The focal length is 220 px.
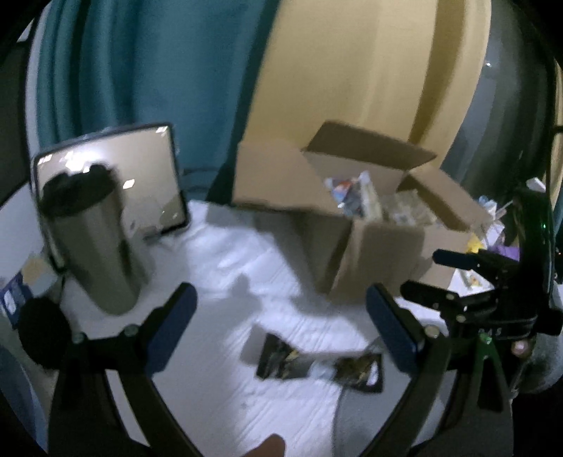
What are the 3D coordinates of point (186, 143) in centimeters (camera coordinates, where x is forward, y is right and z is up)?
(33.3, -16.2, 14.7)

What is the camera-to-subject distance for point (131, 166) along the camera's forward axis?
9.82 inches

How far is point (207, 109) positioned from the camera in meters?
0.319

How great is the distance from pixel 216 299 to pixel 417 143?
500 millimetres

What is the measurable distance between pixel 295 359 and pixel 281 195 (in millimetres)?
160

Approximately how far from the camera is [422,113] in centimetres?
35.3

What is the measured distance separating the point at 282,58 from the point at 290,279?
33.6 centimetres

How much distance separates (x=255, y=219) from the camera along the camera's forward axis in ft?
1.300

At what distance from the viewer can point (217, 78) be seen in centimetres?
29.1

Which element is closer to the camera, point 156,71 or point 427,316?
point 156,71

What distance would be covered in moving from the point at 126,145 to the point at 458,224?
1.850ft

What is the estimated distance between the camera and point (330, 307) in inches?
10.57

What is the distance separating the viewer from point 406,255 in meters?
0.234

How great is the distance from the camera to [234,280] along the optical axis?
0.273 metres

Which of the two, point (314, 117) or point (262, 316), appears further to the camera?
point (314, 117)

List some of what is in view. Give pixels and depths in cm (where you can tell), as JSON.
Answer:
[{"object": "black lid", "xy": [81, 190]}, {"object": "teal curtain", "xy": [141, 63]}, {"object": "tablet-like screen", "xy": [141, 176], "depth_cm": 26.2}, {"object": "dark snack packet", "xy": [317, 366], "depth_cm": 16.2}]

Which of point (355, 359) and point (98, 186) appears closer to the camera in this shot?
point (98, 186)

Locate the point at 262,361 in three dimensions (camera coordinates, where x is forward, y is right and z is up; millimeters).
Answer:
(168, -15, -122)
